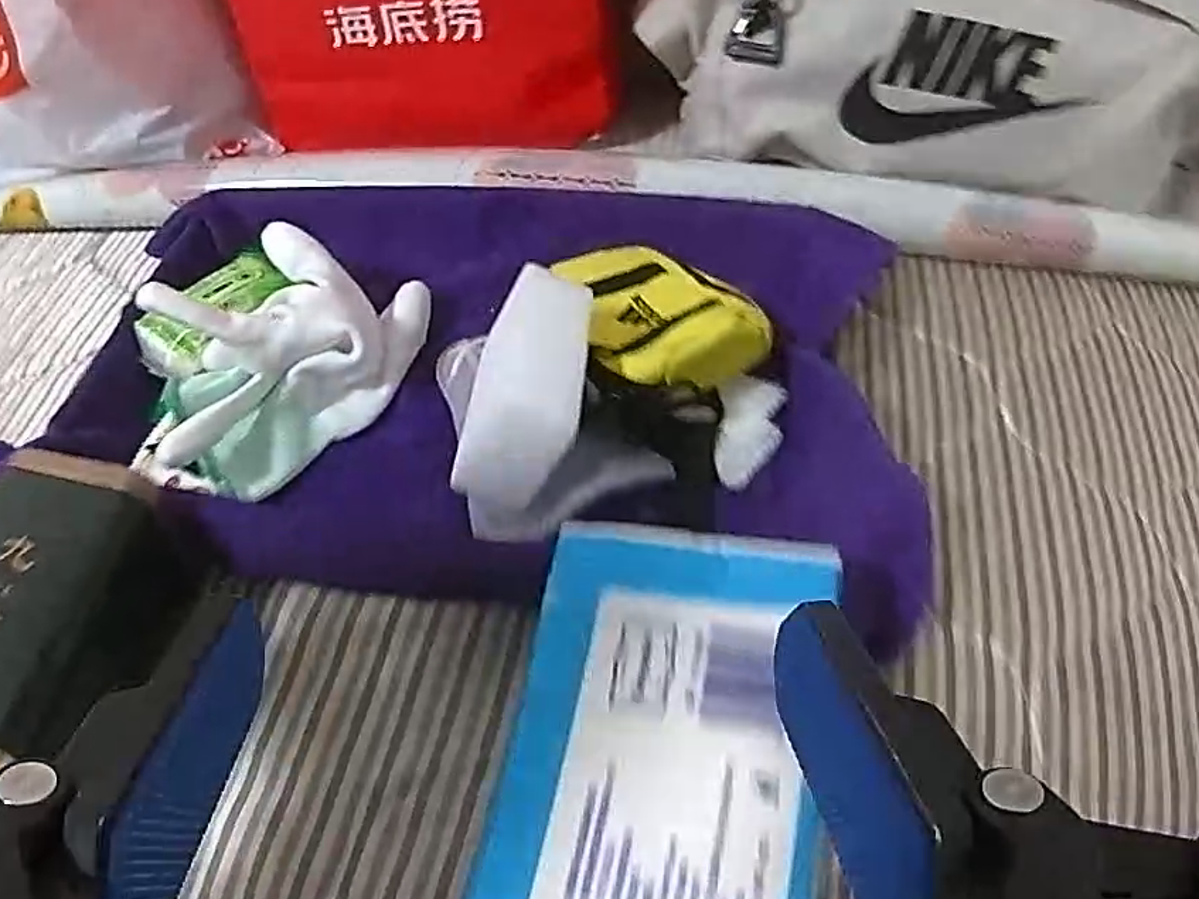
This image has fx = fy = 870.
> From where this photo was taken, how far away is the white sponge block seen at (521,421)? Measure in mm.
roughly 301 millimeters
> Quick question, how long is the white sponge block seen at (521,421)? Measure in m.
roughly 0.089 meters
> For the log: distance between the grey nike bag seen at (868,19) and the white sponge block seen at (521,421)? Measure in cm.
roughly 27.5 centimeters
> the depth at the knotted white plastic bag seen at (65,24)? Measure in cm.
roughly 43.3 centimeters
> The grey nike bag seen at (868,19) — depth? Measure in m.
roughly 0.385 meters
